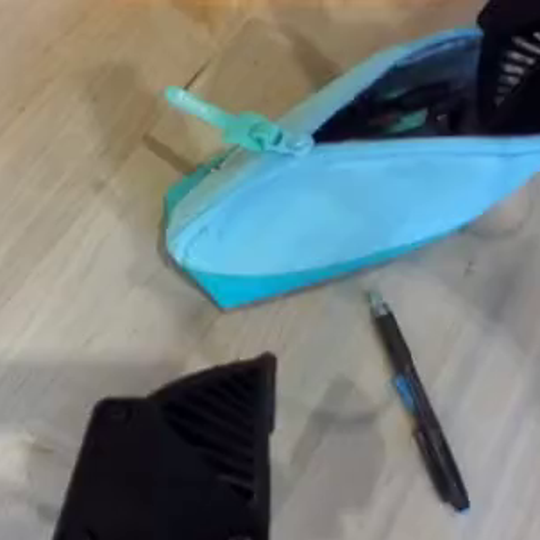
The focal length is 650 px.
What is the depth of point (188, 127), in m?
0.382
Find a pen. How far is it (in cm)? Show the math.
Pixel: (421, 406)
Edges: (369, 293), (460, 510)
Apparent span = sqrt((460 - 369)^2 + (510 - 293)^2) = 235 px
True span ≈ 14.0 cm
Depth = focal length * true span / apparent span = 650 * 14.0 / 235 = 38.7 cm
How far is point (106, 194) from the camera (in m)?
0.360
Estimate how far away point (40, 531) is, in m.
0.320
